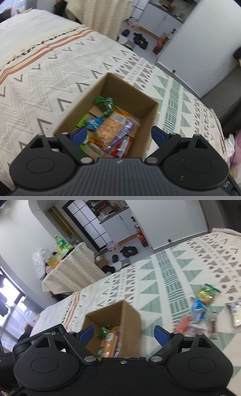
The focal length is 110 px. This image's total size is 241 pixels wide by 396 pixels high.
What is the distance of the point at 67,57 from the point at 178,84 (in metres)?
0.57

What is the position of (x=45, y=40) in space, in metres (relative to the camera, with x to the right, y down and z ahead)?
(-0.348, -0.283, 0.387)

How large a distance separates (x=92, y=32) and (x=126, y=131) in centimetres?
55.8

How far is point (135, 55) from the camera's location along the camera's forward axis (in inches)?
21.84

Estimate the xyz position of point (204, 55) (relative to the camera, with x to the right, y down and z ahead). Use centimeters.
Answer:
(109.6, -58.0, 105.4)

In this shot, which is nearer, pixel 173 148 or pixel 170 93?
pixel 173 148

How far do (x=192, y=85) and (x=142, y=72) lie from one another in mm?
1349

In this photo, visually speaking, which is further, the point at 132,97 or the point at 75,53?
the point at 75,53

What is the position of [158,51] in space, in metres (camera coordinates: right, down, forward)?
(0.644, -0.802, 1.638)

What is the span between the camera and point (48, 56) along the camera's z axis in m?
0.35

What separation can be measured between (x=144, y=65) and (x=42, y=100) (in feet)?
1.53

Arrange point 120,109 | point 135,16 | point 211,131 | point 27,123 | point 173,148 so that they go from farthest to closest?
point 135,16
point 211,131
point 120,109
point 27,123
point 173,148

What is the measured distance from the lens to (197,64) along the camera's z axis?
1.18 metres

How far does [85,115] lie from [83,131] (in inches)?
6.46

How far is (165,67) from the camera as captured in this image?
1.45m

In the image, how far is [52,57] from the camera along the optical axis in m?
0.35

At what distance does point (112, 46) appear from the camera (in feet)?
1.75

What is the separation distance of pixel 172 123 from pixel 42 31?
2.524 feet

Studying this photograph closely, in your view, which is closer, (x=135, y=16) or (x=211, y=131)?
(x=211, y=131)

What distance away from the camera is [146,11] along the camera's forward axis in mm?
1826

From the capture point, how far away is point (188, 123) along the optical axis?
42.3 cm

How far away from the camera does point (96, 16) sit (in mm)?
598

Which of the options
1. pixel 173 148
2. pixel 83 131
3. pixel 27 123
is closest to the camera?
pixel 173 148
